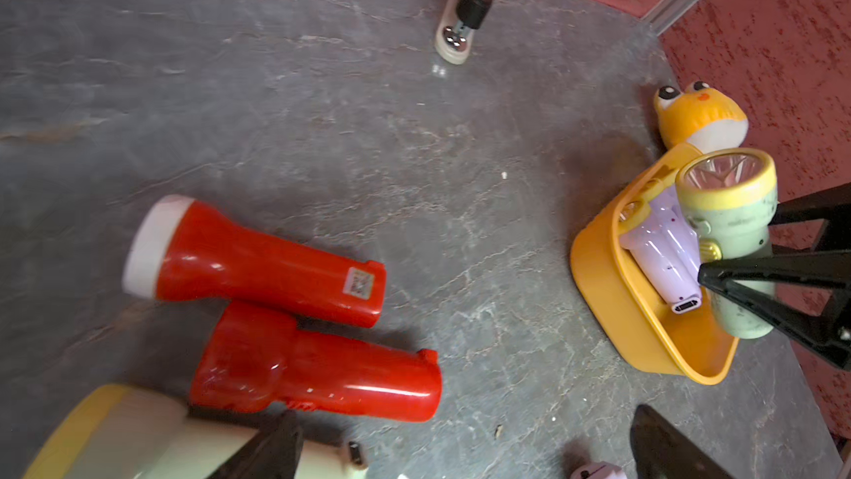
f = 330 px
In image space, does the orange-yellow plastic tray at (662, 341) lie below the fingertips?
no
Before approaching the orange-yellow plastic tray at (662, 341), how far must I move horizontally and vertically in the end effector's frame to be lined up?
right by 0.154 m, then down by 0.100 m
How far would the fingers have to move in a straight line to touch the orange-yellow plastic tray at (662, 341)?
roughly 0.228 m
